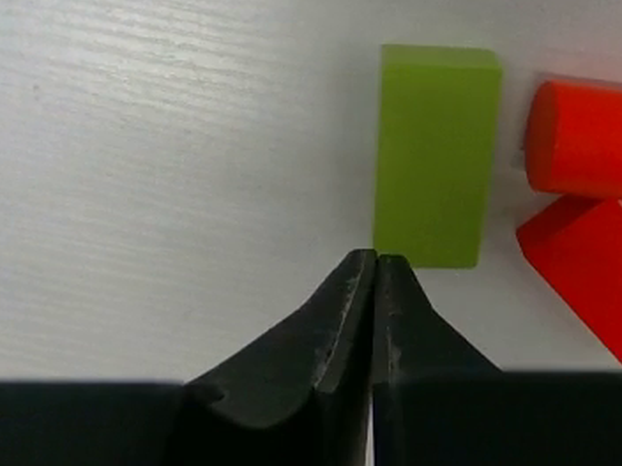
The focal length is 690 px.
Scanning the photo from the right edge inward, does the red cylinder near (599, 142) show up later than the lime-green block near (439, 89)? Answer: No.
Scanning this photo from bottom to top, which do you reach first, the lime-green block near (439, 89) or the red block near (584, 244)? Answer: The red block.
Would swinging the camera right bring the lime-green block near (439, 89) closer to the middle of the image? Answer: Yes.
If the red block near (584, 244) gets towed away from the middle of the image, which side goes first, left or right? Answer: Right.
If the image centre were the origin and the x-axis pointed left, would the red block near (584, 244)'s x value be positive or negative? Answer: Negative.
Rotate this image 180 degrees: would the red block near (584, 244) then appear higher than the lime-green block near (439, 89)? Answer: Yes.
